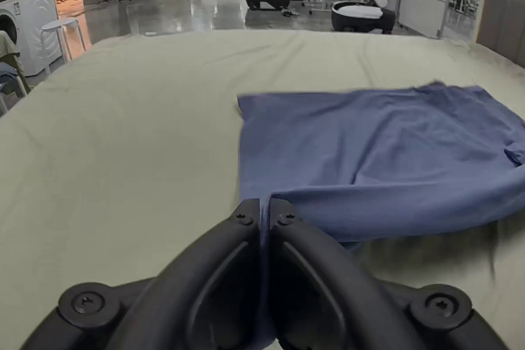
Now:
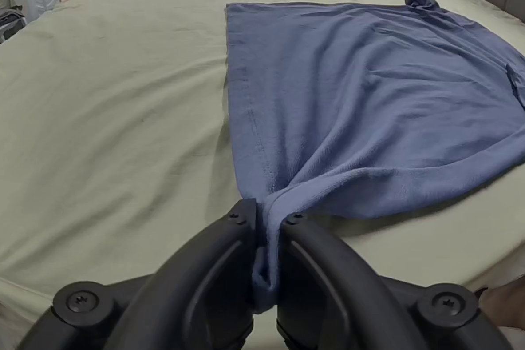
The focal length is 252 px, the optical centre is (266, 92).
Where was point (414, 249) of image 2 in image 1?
out of view
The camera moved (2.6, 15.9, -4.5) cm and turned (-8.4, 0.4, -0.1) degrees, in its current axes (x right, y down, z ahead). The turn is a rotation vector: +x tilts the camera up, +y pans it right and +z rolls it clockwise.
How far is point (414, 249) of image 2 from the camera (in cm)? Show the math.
Same point in image 1: out of view, so can't triangulate
Estimated depth ~ 12.8 cm
